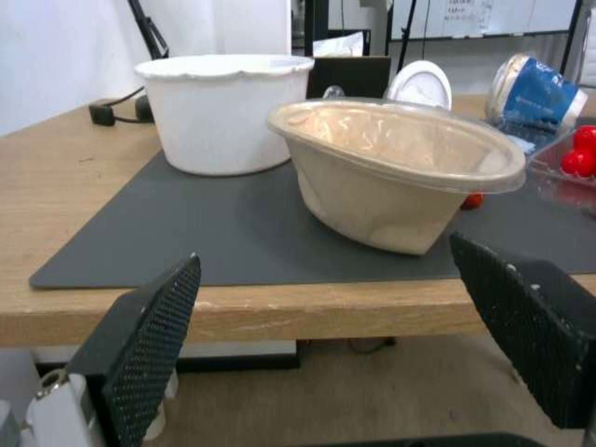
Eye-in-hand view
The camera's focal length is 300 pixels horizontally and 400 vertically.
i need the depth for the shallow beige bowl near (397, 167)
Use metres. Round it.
0.18 m.
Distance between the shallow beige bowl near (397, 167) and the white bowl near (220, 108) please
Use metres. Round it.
0.21 m.
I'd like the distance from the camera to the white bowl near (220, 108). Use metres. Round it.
0.32 m.
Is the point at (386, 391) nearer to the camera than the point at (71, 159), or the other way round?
The point at (71, 159).
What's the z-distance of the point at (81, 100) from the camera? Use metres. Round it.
0.79 m.
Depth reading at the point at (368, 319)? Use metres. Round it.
0.20 m.
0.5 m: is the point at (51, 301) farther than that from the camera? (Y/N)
N.
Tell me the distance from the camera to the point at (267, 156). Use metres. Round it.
0.37 m.
